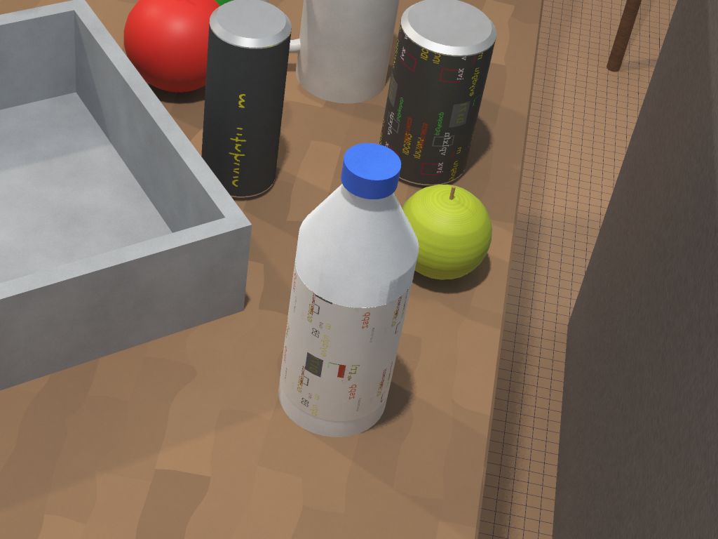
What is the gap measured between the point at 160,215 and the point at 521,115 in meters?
0.31

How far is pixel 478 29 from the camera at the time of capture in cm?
91.3

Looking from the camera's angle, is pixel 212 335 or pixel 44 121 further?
pixel 44 121

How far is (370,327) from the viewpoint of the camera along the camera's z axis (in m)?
0.74

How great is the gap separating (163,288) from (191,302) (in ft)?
0.09

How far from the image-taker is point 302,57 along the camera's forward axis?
1.03 m

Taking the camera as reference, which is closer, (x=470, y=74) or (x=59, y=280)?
(x=59, y=280)

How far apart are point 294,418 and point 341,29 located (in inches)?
12.84

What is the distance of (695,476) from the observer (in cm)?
117.2

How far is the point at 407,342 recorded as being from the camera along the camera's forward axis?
2.836ft

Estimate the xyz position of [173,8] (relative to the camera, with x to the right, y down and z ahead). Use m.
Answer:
(-0.134, -0.188, 0.973)

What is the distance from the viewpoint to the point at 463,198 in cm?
88.2

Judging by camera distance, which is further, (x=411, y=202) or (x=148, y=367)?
(x=411, y=202)

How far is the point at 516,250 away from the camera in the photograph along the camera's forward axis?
2357mm

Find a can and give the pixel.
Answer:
(437,88)

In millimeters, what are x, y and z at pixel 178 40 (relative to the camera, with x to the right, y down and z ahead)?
(-130, -165, 969)

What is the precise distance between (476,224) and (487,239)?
1.6cm

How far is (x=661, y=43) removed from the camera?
2893 millimetres
